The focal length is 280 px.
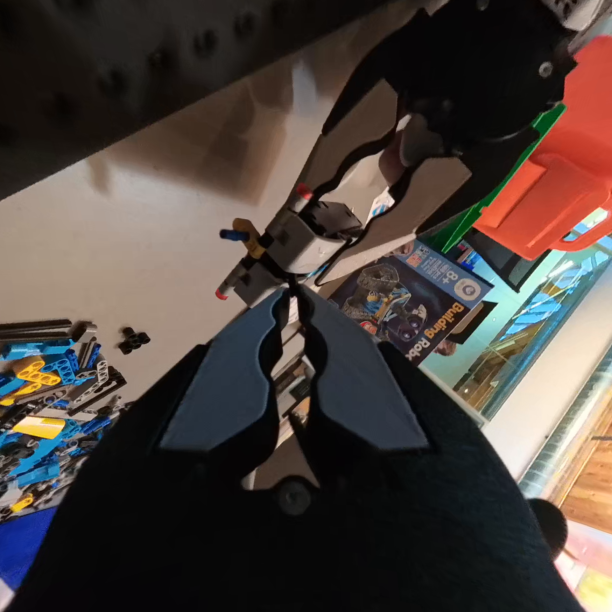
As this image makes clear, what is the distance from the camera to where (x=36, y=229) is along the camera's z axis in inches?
5.30

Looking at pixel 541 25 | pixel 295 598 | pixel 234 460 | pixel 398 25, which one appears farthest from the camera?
pixel 398 25

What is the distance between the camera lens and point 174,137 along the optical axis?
15.6cm

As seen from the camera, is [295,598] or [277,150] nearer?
[295,598]

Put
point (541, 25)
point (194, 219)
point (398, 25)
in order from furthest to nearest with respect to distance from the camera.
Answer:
1. point (398, 25)
2. point (194, 219)
3. point (541, 25)

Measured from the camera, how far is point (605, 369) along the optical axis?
3.175 metres

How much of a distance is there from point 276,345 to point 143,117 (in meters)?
0.115

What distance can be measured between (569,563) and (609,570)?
15.93 inches

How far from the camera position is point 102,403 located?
265 millimetres

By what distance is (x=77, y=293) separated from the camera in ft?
0.566

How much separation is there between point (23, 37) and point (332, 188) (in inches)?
5.38

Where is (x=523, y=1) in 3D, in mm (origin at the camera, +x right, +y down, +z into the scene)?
(99, -138, 139)

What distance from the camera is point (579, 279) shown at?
5.151 m

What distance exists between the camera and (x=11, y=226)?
12.7cm

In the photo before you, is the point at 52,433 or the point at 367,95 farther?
the point at 52,433

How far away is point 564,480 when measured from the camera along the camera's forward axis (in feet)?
9.120

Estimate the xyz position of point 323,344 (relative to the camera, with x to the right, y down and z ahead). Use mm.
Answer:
(5, 14, 95)

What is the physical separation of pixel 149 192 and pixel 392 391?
17.2cm

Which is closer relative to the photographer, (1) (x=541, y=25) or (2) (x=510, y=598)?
(2) (x=510, y=598)

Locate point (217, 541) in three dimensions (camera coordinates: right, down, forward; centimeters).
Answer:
(-1.5, 3.9, 4.4)

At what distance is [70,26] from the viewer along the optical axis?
0.089m

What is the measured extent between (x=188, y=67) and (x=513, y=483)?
0.587 feet
